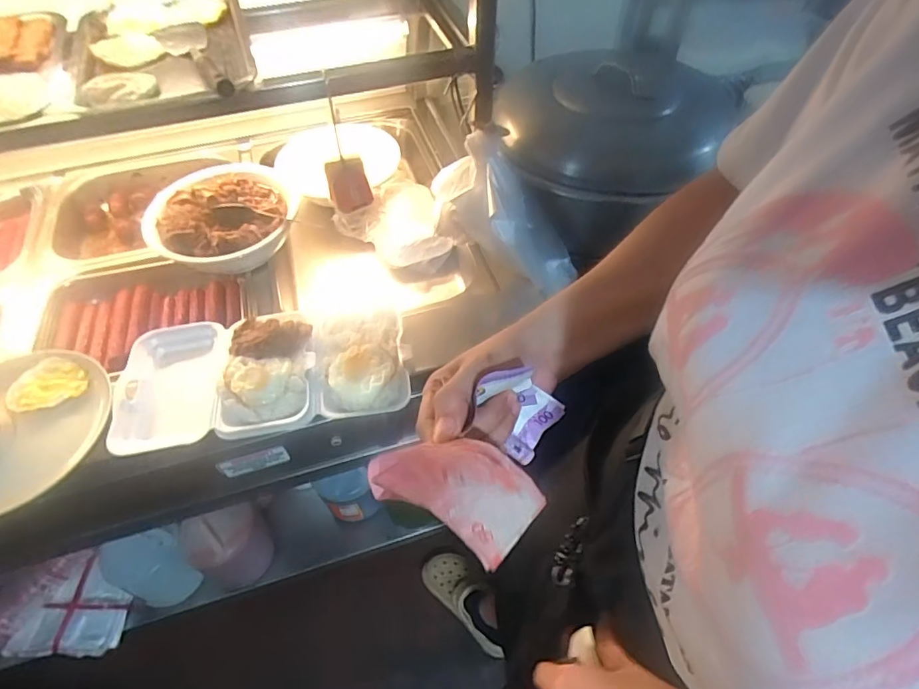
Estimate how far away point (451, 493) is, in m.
0.27
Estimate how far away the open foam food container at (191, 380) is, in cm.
64.8
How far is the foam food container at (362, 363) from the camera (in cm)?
66.7
